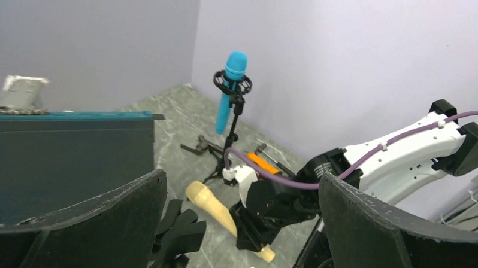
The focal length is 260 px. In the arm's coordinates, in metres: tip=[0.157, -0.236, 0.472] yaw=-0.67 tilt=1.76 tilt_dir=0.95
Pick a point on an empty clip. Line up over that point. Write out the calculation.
Empty clip: at (179, 232)
Spot straight below the gripper: below the picture
Error right in the picture ≈ -0.033 m
Error up in the picture ≈ 0.040 m
Picture right, in the arm's axes = (cos(yaw), sin(yaw)) = (cos(-0.67), sin(-0.67)) = (0.784, -0.621)
Picture up, in the arm's axes = (-sin(yaw), cos(yaw)) = (0.621, 0.784)
Move = error right × picture right + error up × picture up = -0.033 × (0.784, -0.621) + 0.040 × (0.621, 0.784) = (-0.001, 0.052) m
Target = tip + move = (0.157, -0.236) + (-0.001, 0.052) = (0.156, -0.184) m
Length of the move = √((-0.001)² + 0.052²) = 0.052 m
Lined up to begin with (within 0.02 m)? 0.052 ≥ 0.02, so no
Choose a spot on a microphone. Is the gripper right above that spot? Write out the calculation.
Microphone: at (206, 205)
Spot straight below the gripper: below the picture
Error right in the picture ≈ -0.001 m
Error up in the picture ≈ 0.227 m
Picture right, in the arm's axes = (cos(yaw), sin(yaw)) = (cos(-0.67), sin(-0.67)) = (0.784, -0.621)
Picture up, in the arm's axes = (-sin(yaw), cos(yaw)) = (0.621, 0.784)
Move = error right × picture right + error up × picture up = -0.001 × (0.784, -0.621) + 0.227 × (0.621, 0.784) = (0.140, 0.179) m
Target = tip + move = (0.157, -0.236) + (0.140, 0.179) = (0.297, -0.057) m
Length of the move = √(0.140² + 0.179²) = 0.227 m
Lined up (within 0.02 m)? 0.227 ≥ 0.02, so no
